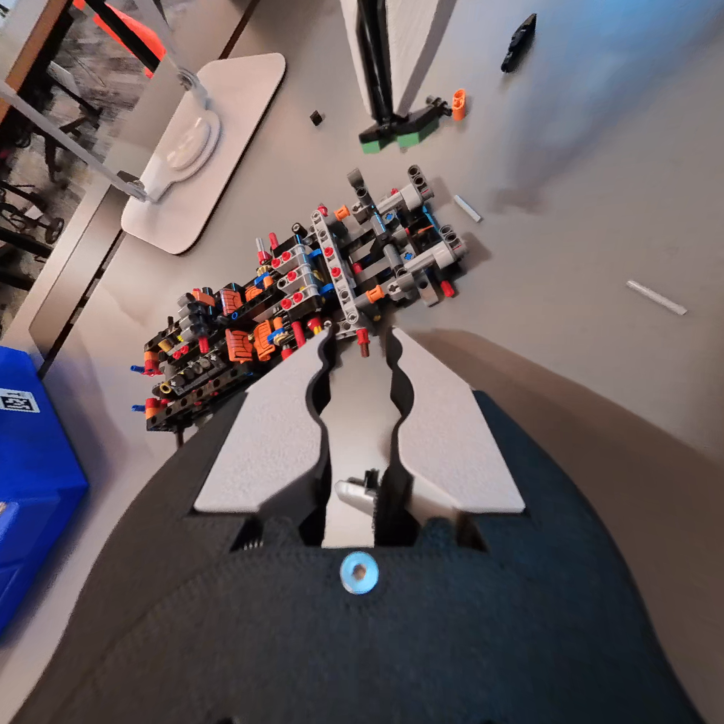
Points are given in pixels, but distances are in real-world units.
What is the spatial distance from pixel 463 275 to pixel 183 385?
197 millimetres

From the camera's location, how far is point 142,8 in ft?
0.881

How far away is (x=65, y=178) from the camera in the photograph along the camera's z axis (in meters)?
2.744

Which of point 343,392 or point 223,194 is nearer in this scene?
point 343,392

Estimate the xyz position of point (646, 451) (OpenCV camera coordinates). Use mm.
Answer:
(115, 36, 123)

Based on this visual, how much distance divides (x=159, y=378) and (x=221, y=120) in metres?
0.274

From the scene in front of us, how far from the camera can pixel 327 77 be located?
0.267 m

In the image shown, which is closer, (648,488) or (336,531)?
(648,488)

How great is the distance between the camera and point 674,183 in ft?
0.459

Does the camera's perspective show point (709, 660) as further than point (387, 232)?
No

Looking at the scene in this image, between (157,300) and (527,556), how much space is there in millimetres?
352

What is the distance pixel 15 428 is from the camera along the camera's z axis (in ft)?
0.920

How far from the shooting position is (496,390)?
152 mm

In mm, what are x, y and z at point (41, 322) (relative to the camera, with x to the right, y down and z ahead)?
(-428, -53, 406)

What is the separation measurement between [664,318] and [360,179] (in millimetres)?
164

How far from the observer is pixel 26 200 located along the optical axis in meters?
2.966

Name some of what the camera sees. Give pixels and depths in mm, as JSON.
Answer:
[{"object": "red pin", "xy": [364, 344], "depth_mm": 171}, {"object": "half-built lego chassis", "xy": [313, 290], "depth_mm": 173}, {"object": "white mat", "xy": [219, 129], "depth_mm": 310}, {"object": "grey table", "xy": [587, 235], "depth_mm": 151}, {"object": "orange connector", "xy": [458, 103], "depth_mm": 193}]

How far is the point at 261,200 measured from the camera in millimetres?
267
